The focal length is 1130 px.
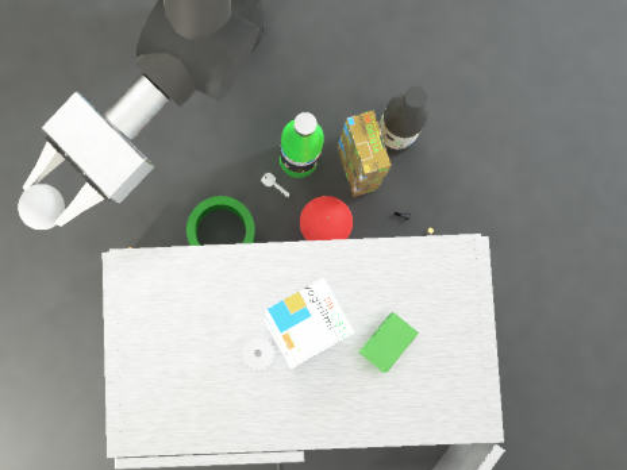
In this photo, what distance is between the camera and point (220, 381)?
1418 millimetres

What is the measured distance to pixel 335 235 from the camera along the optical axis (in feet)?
5.45

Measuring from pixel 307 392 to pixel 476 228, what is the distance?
45.5 centimetres

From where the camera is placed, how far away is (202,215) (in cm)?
169.3

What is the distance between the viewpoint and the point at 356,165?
63.24 inches

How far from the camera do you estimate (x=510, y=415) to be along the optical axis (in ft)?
5.59

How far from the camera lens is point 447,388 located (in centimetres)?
143.2

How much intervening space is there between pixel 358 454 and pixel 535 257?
0.40m

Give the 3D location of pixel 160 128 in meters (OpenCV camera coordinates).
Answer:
(-0.237, -0.164, 1.735)

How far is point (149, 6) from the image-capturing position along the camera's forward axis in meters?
1.76

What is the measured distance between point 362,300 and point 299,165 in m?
0.28

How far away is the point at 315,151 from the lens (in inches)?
62.75

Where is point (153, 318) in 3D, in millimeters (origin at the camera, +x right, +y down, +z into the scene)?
(-203, 106, 1425)

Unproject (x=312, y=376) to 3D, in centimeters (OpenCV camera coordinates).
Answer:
(-0.1, 17.7, 142.5)

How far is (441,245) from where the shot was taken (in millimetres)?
1457
